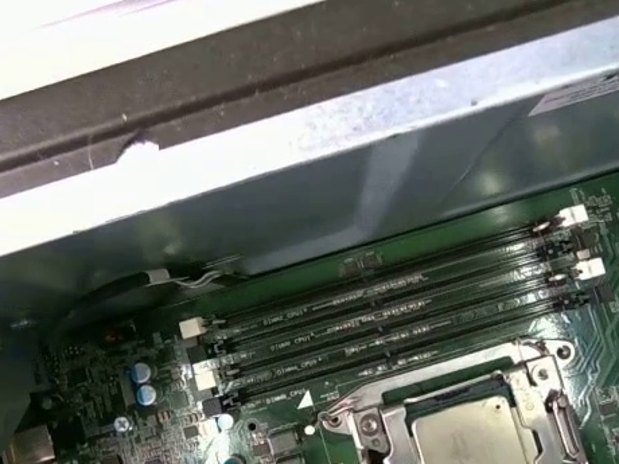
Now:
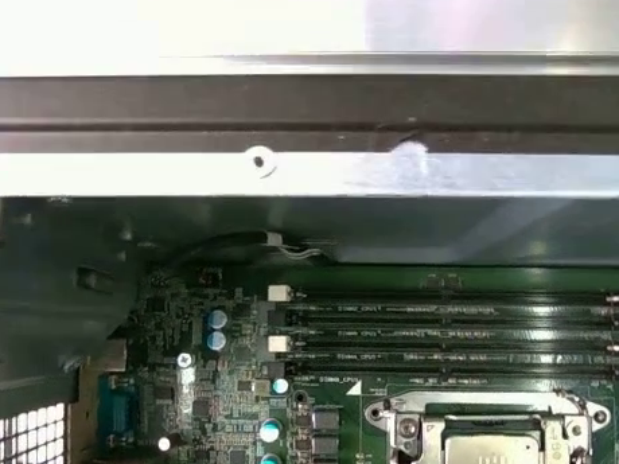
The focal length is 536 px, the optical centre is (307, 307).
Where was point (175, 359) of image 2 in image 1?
[113, 426]
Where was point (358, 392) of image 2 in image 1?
[309, 402]
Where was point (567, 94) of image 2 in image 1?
[298, 31]
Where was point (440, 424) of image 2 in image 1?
[401, 411]
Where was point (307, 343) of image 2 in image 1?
[241, 369]
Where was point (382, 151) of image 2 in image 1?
[107, 164]
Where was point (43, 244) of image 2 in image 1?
out of view
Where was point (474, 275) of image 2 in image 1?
[391, 246]
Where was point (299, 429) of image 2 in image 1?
[260, 459]
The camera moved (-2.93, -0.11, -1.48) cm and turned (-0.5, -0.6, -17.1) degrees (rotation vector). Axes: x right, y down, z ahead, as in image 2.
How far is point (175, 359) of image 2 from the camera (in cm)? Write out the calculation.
In image 1: (113, 426)
Lens distortion: small
Without the rotation = (113, 426) rotated by (0.5, 0.6, 17.1) degrees = (94, 360)
Shift in x = 94 − 175 = -81 px
Pixels from centre = 94 − 307 = -213 px
Depth = (focal length × move right − pixels from centre × move ahead) ÷ shift = (536 × (-2.93) − (-213) × (-1.48)) ÷ (-81) = (-1570.48 − 315.24) ÷ (-81) = -1885.72 ÷ (-81) = 23.3 cm
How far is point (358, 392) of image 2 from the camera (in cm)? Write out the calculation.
In image 1: (309, 402)
Lens distortion: small
Without the rotation = (309, 402) rotated by (0.5, 0.6, 17.1) degrees = (287, 394)
Shift in x = 287 − 358 = -71 px
Pixels from centre = 287 − 307 = -20 px
Depth = (focal length × move right − pixels from centre × move ahead) ÷ shift = (536 × (-2.93) − (-20) × (-1.48)) ÷ (-71) = (-1570.48 − 29.6) ÷ (-71) = -1600.08 ÷ (-71) = 22.5 cm
